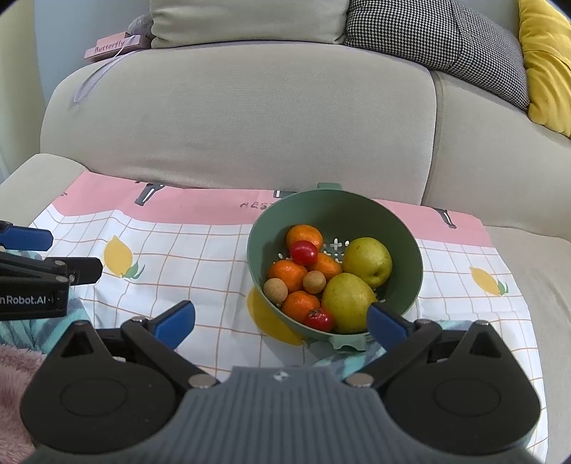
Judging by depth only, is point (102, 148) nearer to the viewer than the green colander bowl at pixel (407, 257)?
No.
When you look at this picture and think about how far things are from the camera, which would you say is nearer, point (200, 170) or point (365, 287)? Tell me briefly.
Point (365, 287) is nearer.
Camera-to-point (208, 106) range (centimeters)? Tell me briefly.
Maybe 43 cm.
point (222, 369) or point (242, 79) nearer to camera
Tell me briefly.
Point (222, 369), by the look of it.
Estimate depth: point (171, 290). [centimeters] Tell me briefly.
Estimated at 31 cm.
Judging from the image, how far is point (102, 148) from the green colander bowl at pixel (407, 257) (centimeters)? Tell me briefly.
I'd say 62 cm.
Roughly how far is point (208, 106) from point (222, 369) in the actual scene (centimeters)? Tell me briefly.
Somewhere around 43 cm.
